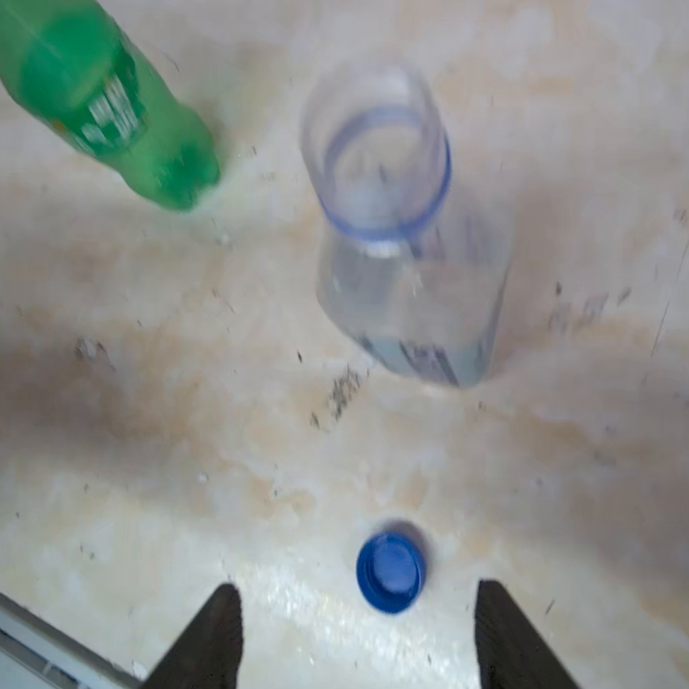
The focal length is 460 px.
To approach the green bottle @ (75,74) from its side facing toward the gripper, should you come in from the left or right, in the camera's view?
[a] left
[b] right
b
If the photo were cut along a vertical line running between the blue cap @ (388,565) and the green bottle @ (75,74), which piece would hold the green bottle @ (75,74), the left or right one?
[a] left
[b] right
a
